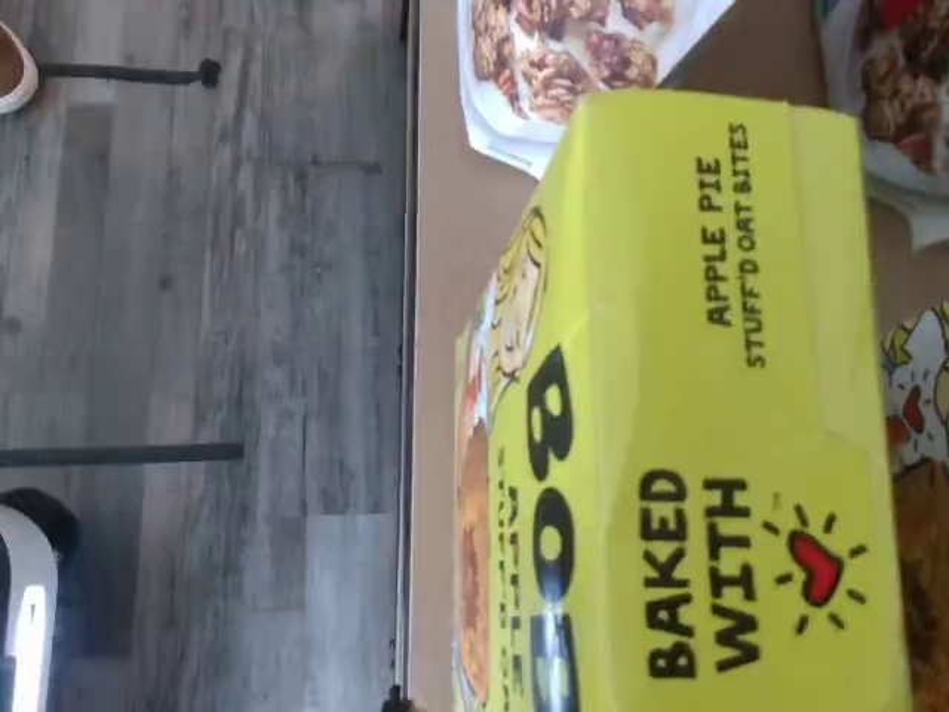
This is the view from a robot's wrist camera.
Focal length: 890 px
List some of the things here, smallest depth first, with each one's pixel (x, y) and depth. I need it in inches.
yellow snack box: [673, 493]; 5.1 in
white snack bag: [525, 66]; 10.1 in
white snack bag: [887, 61]; 11.4 in
brown shoe: [18, 73]; 41.0 in

